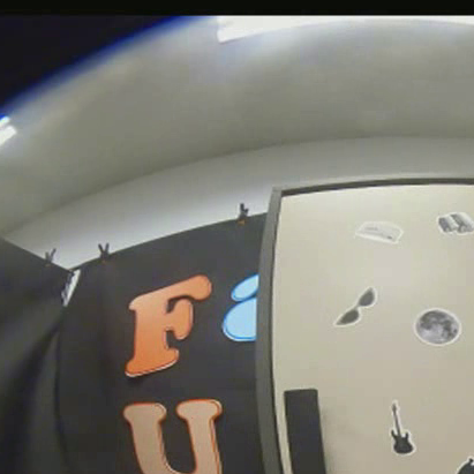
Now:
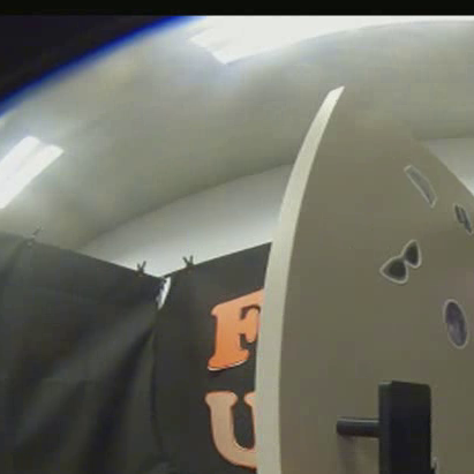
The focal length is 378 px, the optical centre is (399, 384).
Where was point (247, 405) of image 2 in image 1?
[181, 418]
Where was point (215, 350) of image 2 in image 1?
[134, 351]
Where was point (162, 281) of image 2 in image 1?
[69, 274]
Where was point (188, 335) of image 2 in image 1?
[99, 336]
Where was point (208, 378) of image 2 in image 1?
[126, 387]
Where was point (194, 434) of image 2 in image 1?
[113, 457]
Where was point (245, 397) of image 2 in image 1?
[177, 408]
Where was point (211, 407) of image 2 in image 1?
[132, 423]
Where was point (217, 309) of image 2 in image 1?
[136, 303]
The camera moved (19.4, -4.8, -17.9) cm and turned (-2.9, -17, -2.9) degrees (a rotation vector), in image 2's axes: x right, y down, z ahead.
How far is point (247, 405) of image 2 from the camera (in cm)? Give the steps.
Match in image 1: (181, 418)
Lens distortion: too large to triangulate
Depth by eye: about 110.4 cm
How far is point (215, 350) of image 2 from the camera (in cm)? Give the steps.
Match in image 1: (134, 351)
Lens distortion: too large to triangulate
Depth by eye: about 117.8 cm
